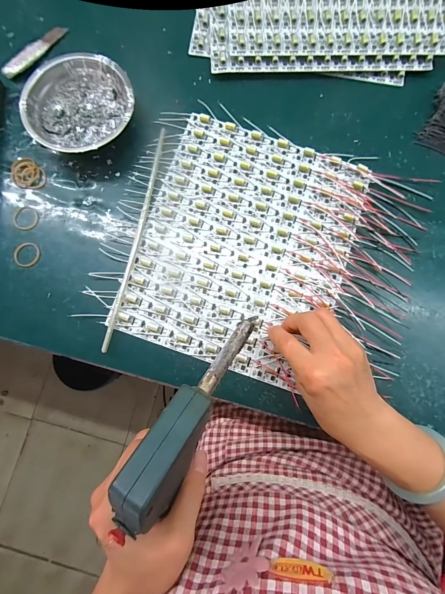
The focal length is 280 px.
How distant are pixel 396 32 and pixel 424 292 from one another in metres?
0.339

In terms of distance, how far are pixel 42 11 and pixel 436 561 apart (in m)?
0.877

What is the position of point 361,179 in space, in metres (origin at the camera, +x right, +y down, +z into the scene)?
(0.176, -0.148, 0.350)

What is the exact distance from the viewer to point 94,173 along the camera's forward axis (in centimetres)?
34.8

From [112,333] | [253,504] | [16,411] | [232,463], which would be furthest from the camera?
[16,411]

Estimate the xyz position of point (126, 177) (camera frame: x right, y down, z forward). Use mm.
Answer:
(-119, -148, 345)

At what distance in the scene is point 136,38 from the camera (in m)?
0.377

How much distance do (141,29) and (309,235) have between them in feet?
1.200

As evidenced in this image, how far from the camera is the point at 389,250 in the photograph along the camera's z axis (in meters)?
0.338

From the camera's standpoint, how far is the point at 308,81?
37.2 cm

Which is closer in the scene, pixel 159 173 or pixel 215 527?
pixel 215 527

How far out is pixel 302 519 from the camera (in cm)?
23.1

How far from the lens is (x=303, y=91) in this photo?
0.370 meters

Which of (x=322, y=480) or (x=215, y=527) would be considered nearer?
(x=215, y=527)

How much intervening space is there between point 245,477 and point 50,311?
297 millimetres

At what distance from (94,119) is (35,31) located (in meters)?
0.169

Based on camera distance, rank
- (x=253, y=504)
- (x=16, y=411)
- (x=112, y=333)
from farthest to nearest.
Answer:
(x=16, y=411), (x=112, y=333), (x=253, y=504)

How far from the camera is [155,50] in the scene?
0.375 metres

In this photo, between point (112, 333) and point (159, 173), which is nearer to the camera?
point (112, 333)

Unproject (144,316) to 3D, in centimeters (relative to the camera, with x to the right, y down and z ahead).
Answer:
(-9.0, 2.3, 32.0)

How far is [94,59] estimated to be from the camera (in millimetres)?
329

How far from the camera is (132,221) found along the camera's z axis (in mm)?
337
